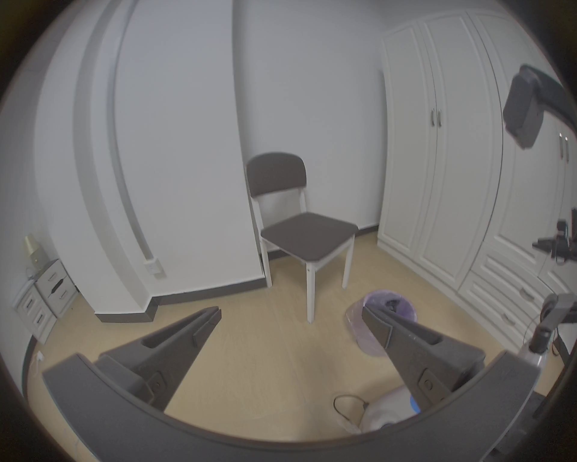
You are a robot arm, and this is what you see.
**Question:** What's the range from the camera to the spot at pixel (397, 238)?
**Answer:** About 108.7cm

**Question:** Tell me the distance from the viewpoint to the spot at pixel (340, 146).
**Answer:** About 105.9cm

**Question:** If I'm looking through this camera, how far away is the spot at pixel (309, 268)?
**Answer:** About 58.7cm

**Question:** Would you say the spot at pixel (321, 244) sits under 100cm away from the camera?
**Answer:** Yes

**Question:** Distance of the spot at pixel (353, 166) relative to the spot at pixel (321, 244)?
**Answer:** About 88.4cm

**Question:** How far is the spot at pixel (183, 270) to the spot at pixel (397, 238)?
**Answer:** About 151.9cm

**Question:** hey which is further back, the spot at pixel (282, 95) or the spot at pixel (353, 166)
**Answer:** The spot at pixel (353, 166)

